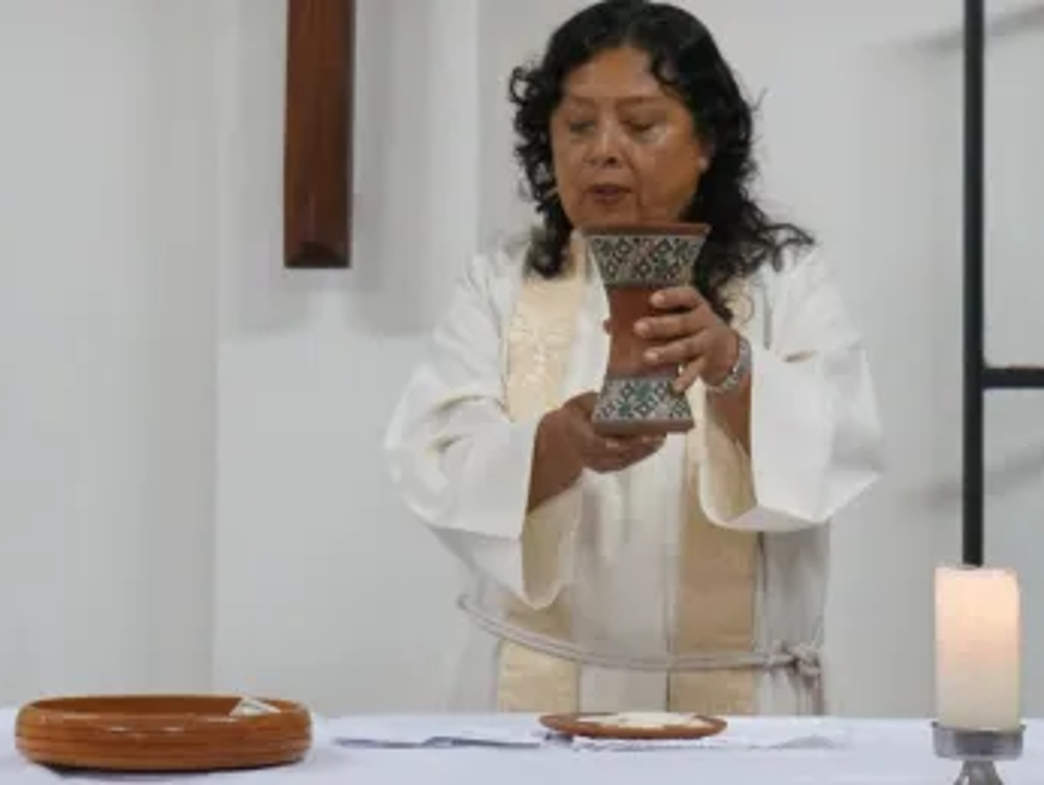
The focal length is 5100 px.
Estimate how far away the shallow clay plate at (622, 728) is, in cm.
513.0
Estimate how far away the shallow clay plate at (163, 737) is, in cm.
486.7
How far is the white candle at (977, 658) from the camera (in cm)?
472.6
